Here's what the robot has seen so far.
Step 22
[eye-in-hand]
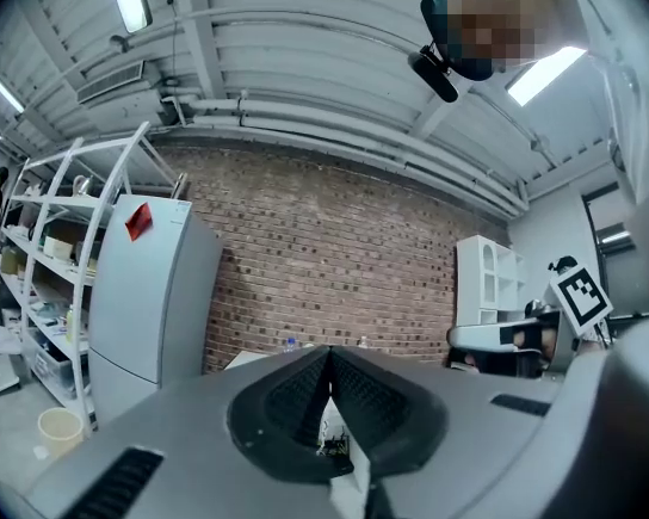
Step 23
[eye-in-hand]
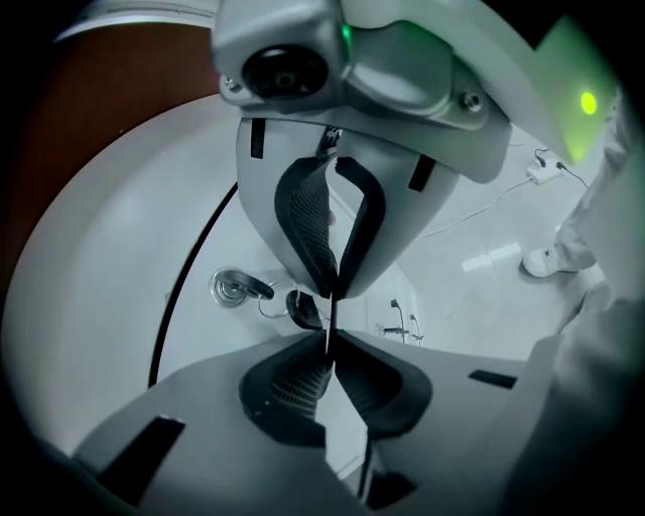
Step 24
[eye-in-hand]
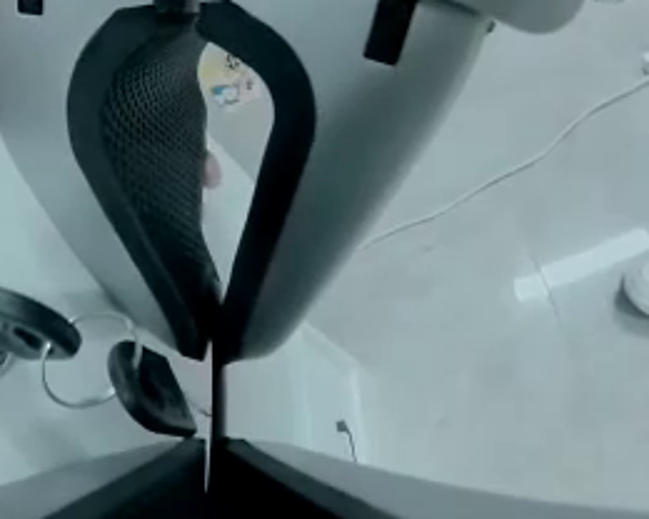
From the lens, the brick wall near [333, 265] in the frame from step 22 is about one hundred thirty-seven centimetres away.
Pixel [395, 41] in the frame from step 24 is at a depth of eight centimetres.
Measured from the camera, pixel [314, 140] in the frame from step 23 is seven centimetres away.
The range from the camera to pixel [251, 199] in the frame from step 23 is ten centimetres.
